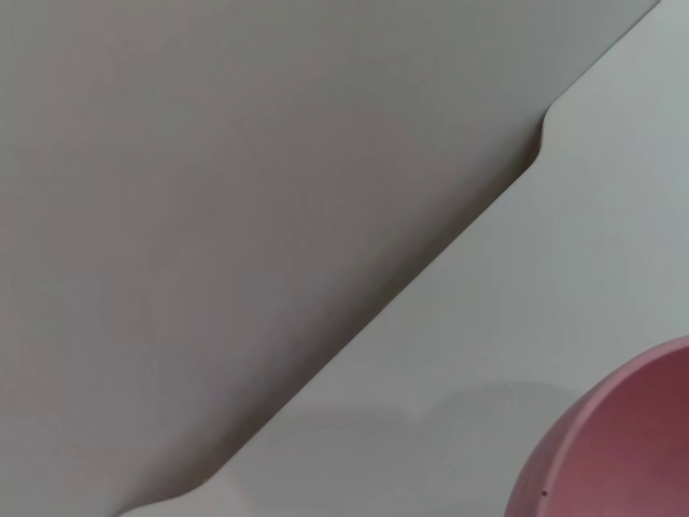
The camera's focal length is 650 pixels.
[request] Point column 238, row 347 — depth?
a: 366 mm b: 188 mm
[reply] a
[request] Range to point column 41, row 277?
a: 142 mm b: 252 mm
[reply] b
[request] So how far away from us is point column 548, row 325 in this picture?
a: 808 mm b: 384 mm c: 183 mm
[reply] b
